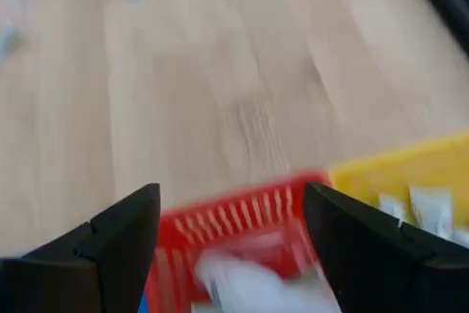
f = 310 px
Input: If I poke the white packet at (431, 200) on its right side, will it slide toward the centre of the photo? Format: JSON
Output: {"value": "yes"}
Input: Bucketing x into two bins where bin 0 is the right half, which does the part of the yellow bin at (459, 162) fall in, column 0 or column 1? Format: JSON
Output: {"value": "column 0"}
